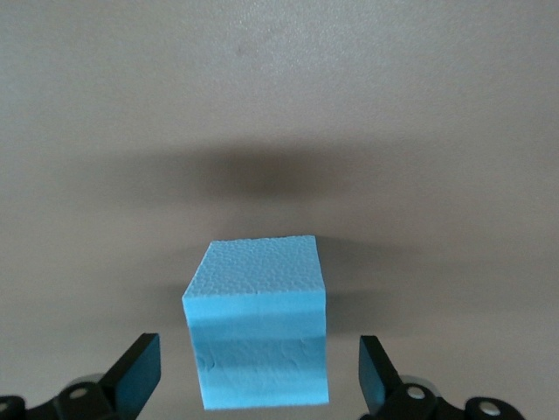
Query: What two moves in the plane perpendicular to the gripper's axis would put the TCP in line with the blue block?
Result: 0.000 meters left, then 0.032 meters up
